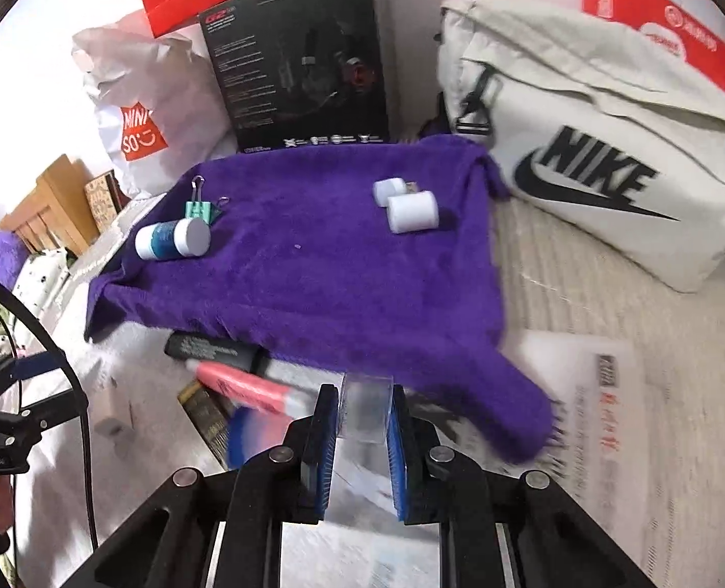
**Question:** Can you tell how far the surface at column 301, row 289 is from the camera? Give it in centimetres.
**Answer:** 21.2 centimetres

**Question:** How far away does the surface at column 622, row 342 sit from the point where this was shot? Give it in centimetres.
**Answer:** 14.6 centimetres

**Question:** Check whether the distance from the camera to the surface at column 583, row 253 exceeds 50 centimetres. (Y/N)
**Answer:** N

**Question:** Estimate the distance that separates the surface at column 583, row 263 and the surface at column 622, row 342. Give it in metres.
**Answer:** 0.080 metres

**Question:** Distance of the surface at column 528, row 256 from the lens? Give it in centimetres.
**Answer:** 21.4 centimetres

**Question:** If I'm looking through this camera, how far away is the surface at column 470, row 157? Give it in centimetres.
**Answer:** 23.3 centimetres

